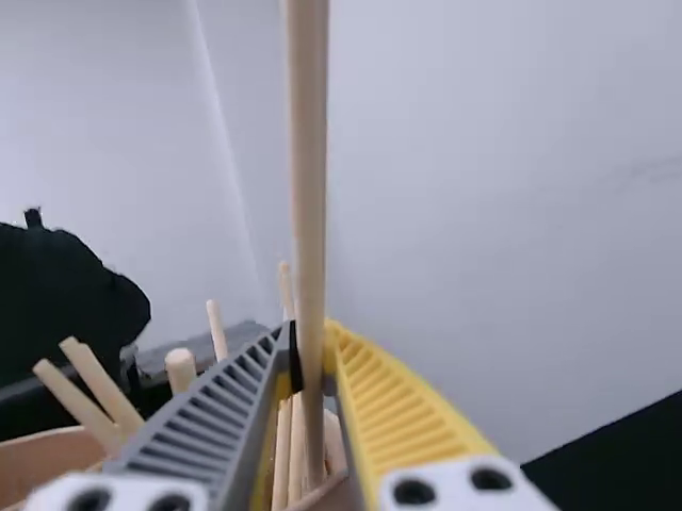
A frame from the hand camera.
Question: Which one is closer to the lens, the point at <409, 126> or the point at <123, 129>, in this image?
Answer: The point at <409, 126>.

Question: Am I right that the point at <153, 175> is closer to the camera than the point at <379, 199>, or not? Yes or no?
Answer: No.

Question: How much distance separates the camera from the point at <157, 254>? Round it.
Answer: Roughly 1.5 m.

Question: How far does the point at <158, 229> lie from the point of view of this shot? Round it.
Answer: Roughly 1.5 m.

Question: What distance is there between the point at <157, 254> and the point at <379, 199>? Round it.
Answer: Roughly 0.8 m.

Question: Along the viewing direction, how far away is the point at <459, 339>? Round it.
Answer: Roughly 1.0 m.

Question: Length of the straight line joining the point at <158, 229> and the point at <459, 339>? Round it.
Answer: Roughly 1.0 m.

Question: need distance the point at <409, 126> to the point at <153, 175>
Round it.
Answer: Roughly 0.9 m.

